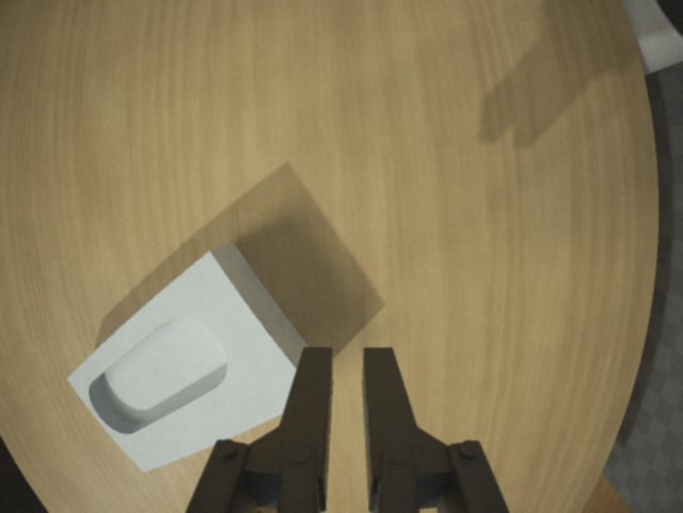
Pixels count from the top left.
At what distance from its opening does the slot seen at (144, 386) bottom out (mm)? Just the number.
12
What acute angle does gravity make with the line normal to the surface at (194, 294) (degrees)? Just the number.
0
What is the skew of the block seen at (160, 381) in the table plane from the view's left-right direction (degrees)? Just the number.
34
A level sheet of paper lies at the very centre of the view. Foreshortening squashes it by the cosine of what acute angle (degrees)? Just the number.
10
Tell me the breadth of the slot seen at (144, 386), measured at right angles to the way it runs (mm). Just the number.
41
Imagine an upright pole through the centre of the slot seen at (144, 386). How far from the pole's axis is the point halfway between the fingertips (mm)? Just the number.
119
